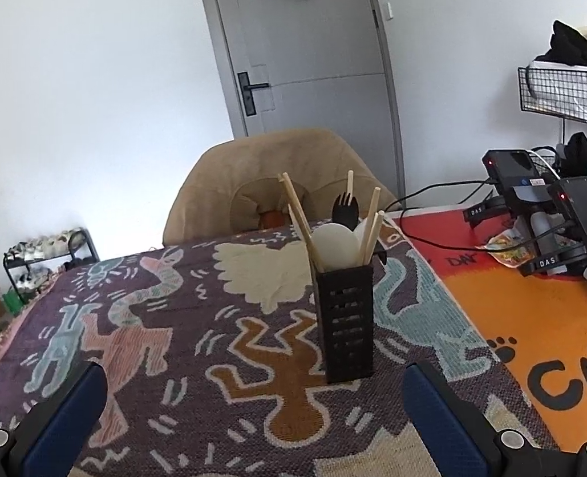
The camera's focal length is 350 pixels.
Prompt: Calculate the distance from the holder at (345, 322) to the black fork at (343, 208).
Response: The distance is about 9.5 cm.

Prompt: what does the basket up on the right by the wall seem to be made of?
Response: it seems to be made of dark metal wire.

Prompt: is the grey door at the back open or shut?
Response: the grey door looks shut.

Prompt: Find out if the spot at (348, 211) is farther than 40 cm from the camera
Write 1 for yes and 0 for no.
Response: 0

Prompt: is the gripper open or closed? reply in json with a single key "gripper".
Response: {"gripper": "open"}

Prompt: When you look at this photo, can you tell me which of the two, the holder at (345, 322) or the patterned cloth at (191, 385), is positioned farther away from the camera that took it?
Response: The patterned cloth is the more distant one.

